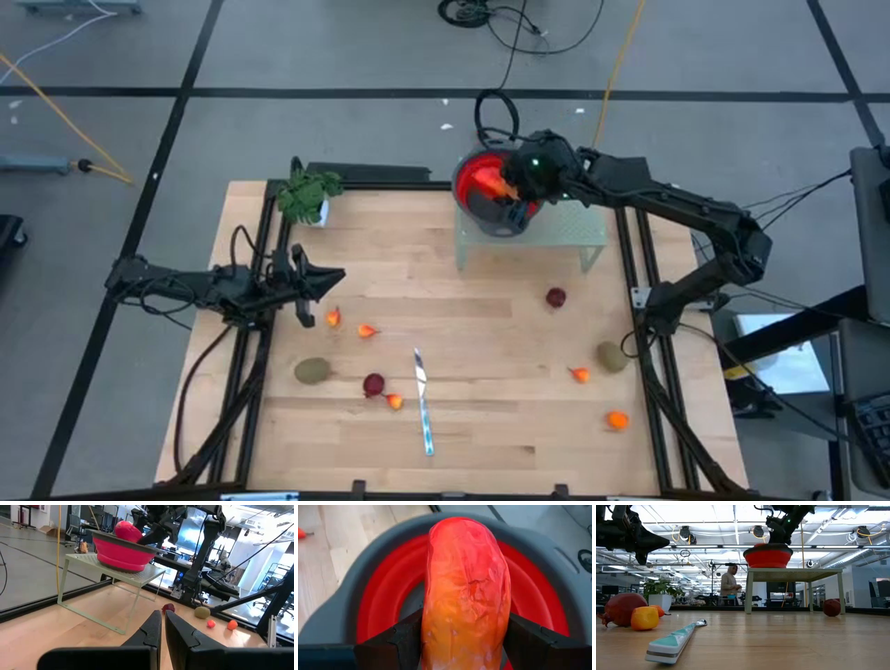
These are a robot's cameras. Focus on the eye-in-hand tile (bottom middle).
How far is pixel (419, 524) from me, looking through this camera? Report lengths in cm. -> 14.2 cm
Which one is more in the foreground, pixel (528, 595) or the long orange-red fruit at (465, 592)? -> the long orange-red fruit at (465, 592)
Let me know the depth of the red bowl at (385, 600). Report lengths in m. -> 0.139 m
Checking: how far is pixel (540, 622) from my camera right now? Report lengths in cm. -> 15.4 cm
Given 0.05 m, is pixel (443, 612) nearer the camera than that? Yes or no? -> no
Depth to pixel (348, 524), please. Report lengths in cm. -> 41.4 cm
